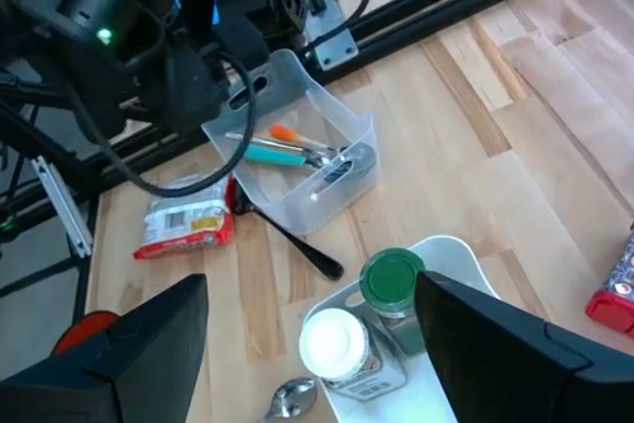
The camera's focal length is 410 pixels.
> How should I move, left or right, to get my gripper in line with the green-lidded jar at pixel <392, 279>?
right
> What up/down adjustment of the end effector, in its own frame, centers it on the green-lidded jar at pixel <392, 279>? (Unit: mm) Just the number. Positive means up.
-70
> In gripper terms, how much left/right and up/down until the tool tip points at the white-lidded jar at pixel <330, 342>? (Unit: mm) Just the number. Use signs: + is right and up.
(21, -107)
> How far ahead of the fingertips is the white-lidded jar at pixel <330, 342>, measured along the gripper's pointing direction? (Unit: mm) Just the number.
124
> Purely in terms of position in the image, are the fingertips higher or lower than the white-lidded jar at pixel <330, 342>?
higher
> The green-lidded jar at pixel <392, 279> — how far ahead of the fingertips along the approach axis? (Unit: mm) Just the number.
140
